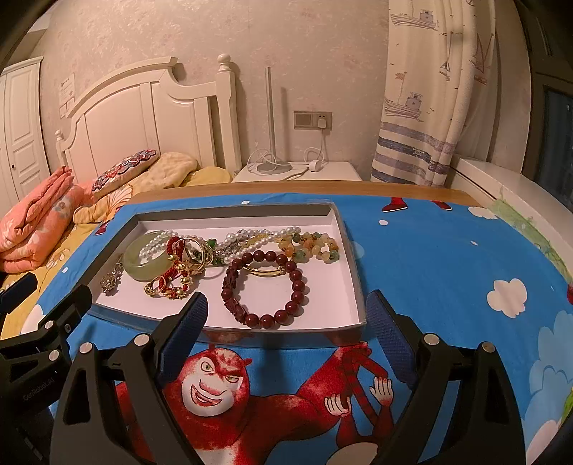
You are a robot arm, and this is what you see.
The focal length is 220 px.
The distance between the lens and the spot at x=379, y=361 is 136 mm.
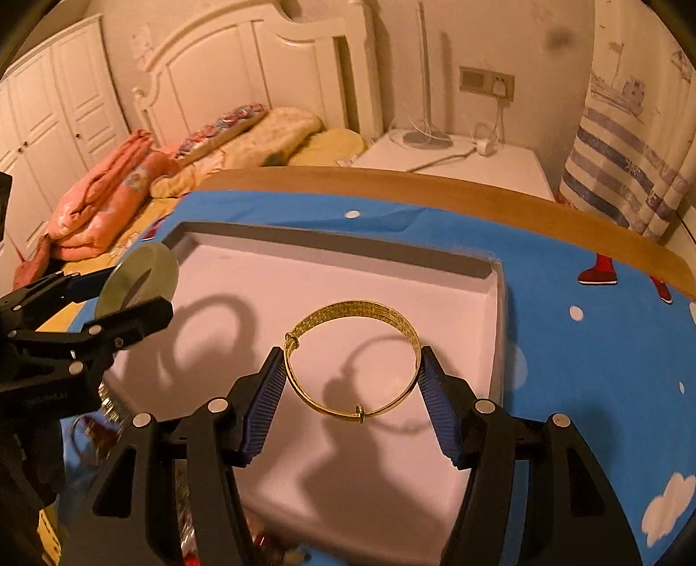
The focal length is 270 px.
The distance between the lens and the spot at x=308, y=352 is 162 mm.
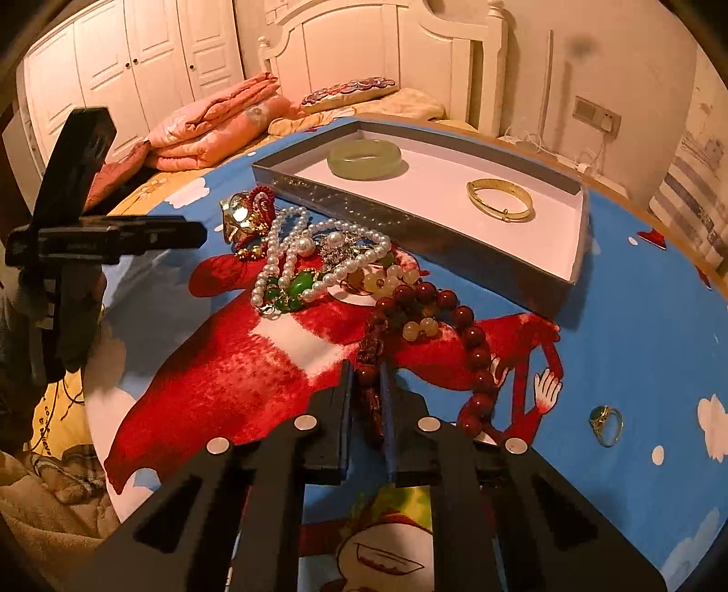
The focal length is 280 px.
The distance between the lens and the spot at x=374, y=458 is 107 mm.
